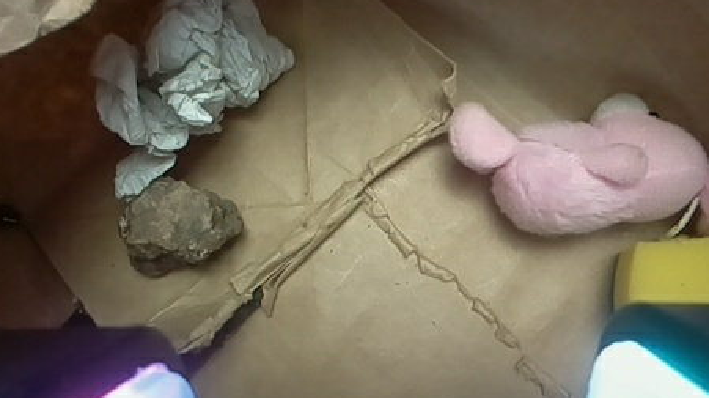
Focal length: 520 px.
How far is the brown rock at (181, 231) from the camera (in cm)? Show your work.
True span ≈ 2.8 cm
Opposite edges: (152, 184), (201, 263)
Apparent span = √((201 - 152)² + (263 - 184)²) = 93 px
Depth = focal length · true span / apparent span = 520 · 2.8 / 93 = 15.7 cm
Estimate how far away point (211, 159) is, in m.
0.186
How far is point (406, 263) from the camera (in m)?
0.178
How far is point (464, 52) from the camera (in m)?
0.191
